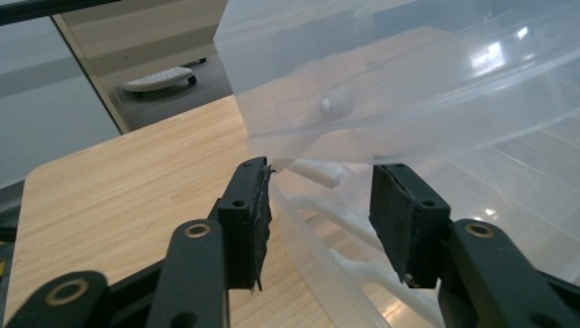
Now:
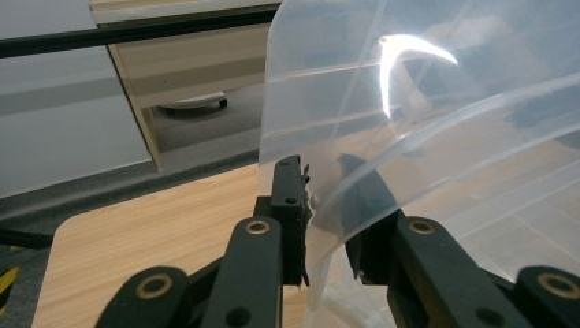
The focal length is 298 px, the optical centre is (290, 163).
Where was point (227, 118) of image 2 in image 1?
[199, 94]
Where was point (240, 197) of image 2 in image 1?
[207, 126]
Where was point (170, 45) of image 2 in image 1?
[124, 18]
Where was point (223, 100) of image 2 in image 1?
[192, 77]
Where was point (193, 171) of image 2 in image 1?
hidden
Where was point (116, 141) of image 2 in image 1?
[85, 126]
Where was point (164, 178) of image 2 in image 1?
hidden
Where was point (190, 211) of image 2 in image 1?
[160, 144]
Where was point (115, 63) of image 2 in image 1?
[68, 42]
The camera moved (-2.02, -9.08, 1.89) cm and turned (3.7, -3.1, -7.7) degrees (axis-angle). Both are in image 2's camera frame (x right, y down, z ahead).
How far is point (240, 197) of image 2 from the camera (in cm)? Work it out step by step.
In image 1: (207, 126)
Lens distortion: small
Corrected for the turn = (207, 126) rotated by (-3.7, 3.1, 7.7) degrees = (229, 136)
Shift in y = 136 - 197 = -61 px
Pixels from centre = 136 - 163 = -27 px
Depth = (focal length * move down - pixels from centre * move ahead) / shift = (298 * (-9.08) - (-27) * 1.89) / (-61) = (-2705.84 - (-51.03)) / (-61) = -2654.81 / (-61) = 43.5 cm
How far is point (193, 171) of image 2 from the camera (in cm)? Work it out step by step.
In image 1: hidden, so can't triangulate
Depth by eye ≈ 145.0 cm
